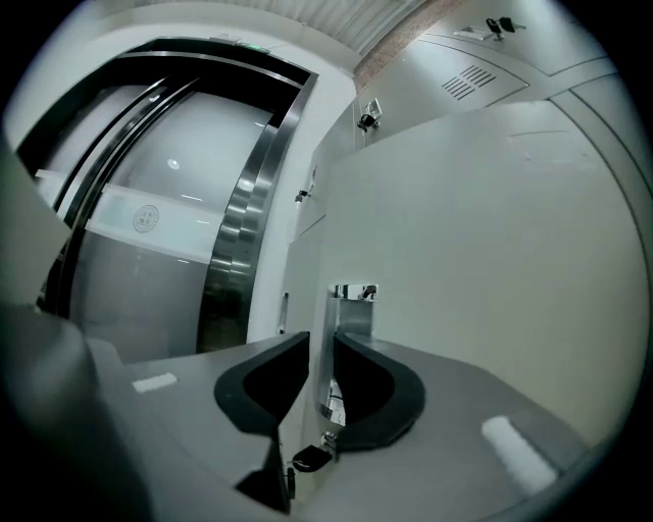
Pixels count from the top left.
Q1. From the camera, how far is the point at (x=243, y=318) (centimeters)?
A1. 38.4 cm

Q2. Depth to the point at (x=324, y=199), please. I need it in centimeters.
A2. 36.7 cm

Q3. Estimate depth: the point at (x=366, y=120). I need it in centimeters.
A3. 23.3 cm

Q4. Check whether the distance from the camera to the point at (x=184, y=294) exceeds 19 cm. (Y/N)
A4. Y

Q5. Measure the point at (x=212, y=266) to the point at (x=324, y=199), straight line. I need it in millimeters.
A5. 513 mm

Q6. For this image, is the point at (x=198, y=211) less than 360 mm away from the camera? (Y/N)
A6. N

